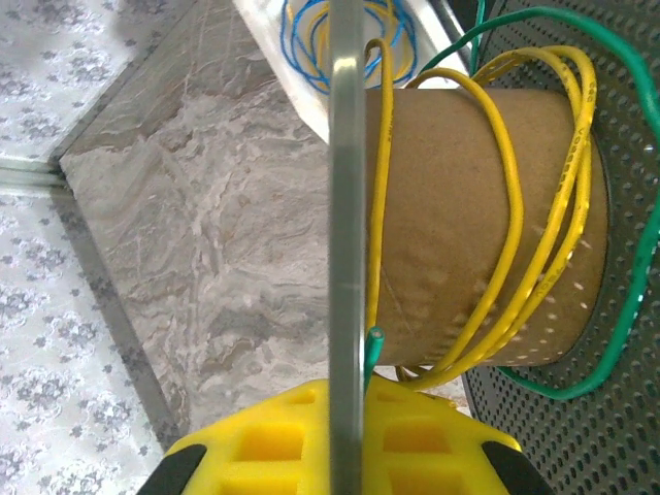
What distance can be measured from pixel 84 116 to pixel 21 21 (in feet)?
0.501

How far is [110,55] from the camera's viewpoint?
485 millimetres

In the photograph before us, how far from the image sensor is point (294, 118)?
415 millimetres

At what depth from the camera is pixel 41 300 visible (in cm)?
51.5

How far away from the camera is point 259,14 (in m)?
0.343

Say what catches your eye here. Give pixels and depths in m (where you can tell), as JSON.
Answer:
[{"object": "spool", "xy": [443, 206], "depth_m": 0.090}, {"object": "yellow cable", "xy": [575, 154]}]

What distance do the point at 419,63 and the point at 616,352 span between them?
0.310 metres

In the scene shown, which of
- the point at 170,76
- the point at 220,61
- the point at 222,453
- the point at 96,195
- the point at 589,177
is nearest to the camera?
the point at 222,453

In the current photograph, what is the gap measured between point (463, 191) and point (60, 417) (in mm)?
549

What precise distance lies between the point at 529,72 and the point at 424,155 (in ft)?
0.185

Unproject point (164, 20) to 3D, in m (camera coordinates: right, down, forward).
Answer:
(-0.204, -0.272, 0.478)

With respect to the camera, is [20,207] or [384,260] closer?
[384,260]

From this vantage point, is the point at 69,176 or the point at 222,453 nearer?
the point at 222,453

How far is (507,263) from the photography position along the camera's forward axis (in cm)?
8.8

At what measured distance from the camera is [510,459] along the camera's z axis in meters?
0.059

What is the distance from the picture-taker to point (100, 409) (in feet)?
1.642

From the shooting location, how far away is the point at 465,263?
0.297ft

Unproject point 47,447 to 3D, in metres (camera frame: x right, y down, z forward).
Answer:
(-0.314, 0.217, 0.437)
